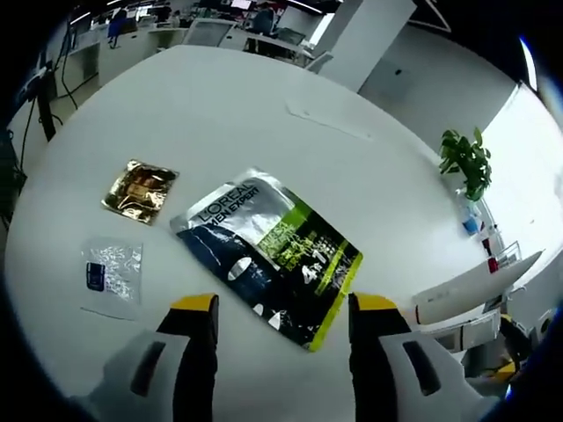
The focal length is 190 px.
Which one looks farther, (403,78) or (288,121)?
(403,78)

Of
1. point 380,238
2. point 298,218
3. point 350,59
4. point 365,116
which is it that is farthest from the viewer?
point 350,59

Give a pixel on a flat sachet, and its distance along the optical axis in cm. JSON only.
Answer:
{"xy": [268, 252], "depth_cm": 15.3}

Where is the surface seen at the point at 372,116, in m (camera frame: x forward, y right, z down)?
(0.619, 0.351, -0.379)

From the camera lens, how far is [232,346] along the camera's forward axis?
0.10 metres

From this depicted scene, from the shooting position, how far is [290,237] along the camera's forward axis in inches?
6.63

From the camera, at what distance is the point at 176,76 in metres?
0.28

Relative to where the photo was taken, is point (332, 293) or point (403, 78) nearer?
point (332, 293)

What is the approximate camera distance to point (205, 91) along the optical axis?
0.883ft

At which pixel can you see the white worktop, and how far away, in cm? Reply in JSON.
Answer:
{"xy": [220, 114], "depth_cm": 24.2}

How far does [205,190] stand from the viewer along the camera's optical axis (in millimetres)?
166

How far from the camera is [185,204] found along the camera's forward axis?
0.15 m

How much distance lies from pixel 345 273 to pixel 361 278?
0.083ft

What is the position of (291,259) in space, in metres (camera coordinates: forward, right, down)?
(0.157, 0.006, 0.042)

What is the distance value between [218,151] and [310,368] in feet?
0.78

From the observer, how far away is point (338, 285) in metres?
0.16

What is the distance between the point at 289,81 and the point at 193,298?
586mm

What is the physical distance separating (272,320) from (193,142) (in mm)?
203

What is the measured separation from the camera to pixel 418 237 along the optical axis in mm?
271
